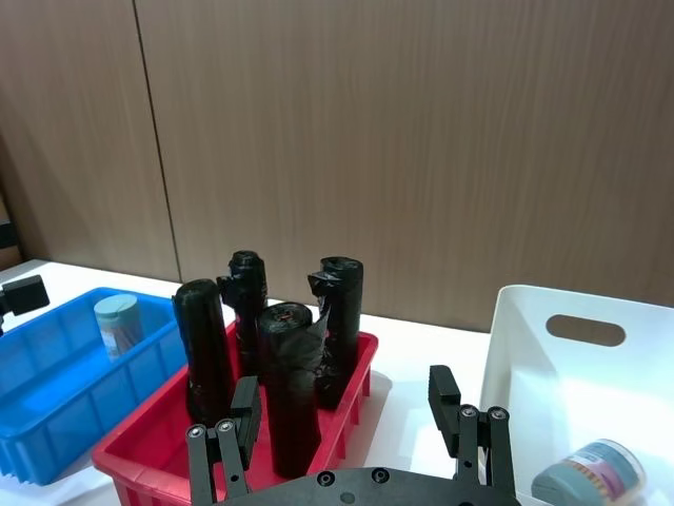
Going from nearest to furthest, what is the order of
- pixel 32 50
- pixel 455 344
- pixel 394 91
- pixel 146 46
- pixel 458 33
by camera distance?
pixel 458 33 → pixel 394 91 → pixel 455 344 → pixel 146 46 → pixel 32 50

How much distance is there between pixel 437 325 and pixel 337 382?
237 millimetres

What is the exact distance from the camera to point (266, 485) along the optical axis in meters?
0.373

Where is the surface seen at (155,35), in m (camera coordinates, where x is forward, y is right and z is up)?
(0.612, -0.268, 0.325)

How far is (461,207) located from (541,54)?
196 millimetres

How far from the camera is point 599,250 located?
1.675ft

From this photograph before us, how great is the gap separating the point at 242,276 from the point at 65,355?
0.977 ft

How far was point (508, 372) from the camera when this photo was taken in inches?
19.88

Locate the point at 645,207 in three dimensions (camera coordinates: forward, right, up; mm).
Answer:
(477, 360, 54)

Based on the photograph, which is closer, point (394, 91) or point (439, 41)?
point (439, 41)

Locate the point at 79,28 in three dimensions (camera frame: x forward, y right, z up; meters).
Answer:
(0.649, -0.404, 0.354)

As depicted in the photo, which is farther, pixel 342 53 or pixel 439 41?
pixel 342 53

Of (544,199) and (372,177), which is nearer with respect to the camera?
(544,199)

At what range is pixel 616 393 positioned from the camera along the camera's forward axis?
458 mm

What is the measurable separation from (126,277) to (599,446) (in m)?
0.776

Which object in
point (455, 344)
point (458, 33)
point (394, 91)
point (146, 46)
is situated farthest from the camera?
point (146, 46)

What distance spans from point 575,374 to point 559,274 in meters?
0.128

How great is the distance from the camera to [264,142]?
616 mm

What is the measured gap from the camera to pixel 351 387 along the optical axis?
0.392m

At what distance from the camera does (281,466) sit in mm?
371

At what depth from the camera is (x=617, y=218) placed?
19.34 inches

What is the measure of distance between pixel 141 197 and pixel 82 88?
0.200m

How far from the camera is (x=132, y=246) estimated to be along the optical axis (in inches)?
30.69
